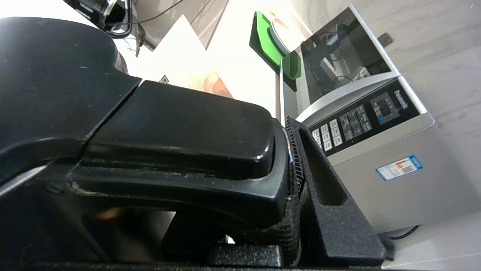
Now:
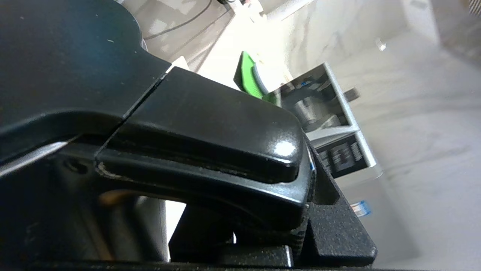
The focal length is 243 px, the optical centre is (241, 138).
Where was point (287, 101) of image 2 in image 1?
[309, 60]
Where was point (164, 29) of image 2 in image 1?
[171, 4]
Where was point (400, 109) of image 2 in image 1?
[445, 46]
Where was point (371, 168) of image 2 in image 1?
[422, 116]
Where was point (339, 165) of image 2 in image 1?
[381, 118]
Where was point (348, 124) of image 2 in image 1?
[388, 70]
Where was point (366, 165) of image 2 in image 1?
[418, 112]
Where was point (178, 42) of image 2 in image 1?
[188, 16]
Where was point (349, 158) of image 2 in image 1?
[392, 109]
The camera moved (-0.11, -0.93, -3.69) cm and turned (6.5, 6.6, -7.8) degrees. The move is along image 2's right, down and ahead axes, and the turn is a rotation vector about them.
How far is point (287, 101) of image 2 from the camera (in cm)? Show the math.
Same point in image 1: (309, 60)
Lens distortion: small
With the camera's turn undone = (309, 60) rotated by (-6.5, -6.6, 7.8) degrees = (286, 99)
Parallax in y = 99 - 101 = -2 px, too small to triangulate
Depth by eye ≈ 76.8 cm
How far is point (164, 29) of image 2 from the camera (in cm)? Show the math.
Same point in image 1: (171, 4)
Lens distortion: small
With the camera's turn undone = (171, 4) rotated by (-6.5, -6.6, 7.8) degrees = (161, 24)
Parallax in y = 24 - 29 = -5 px, too small to triangulate
Depth by eye ≈ 140.1 cm
